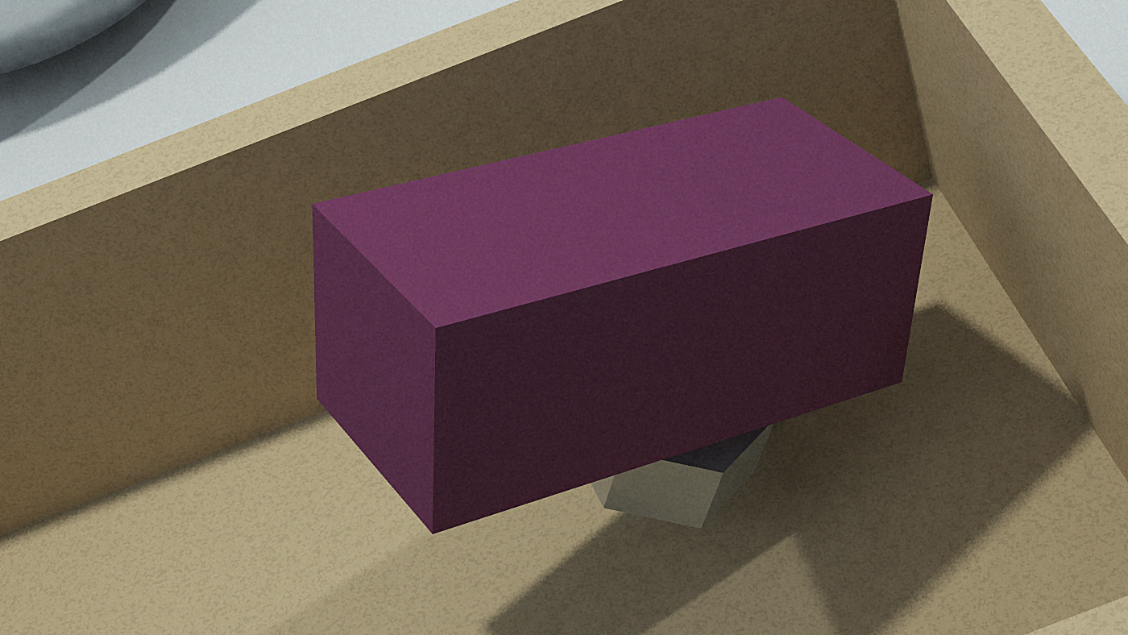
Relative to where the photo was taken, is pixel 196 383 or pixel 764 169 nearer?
pixel 764 169

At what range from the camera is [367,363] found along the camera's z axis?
1.029 feet

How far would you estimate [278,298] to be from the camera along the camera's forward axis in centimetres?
40.5

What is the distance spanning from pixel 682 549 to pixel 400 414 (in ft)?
0.275

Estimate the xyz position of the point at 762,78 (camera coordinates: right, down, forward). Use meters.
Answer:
(0.041, -0.049, 0.397)

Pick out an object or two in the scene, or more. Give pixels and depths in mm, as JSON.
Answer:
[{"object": "block", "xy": [610, 304], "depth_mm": 304}]

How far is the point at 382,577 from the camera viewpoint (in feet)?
1.267

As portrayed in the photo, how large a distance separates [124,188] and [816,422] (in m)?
0.145

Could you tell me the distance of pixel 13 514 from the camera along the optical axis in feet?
1.397

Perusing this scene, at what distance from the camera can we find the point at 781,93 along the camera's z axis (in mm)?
400

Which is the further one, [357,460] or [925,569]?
[357,460]

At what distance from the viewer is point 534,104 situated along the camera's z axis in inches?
15.28

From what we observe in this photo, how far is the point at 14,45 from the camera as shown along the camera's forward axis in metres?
0.536

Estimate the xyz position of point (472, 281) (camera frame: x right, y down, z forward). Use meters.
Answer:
(-0.014, -0.006, 0.299)

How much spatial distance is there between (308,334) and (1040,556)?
16.1 cm

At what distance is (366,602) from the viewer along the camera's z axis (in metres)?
0.383

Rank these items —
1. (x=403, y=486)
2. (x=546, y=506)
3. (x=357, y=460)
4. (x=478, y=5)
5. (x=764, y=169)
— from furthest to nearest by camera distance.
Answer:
1. (x=478, y=5)
2. (x=357, y=460)
3. (x=546, y=506)
4. (x=764, y=169)
5. (x=403, y=486)

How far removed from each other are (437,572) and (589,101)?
100 mm
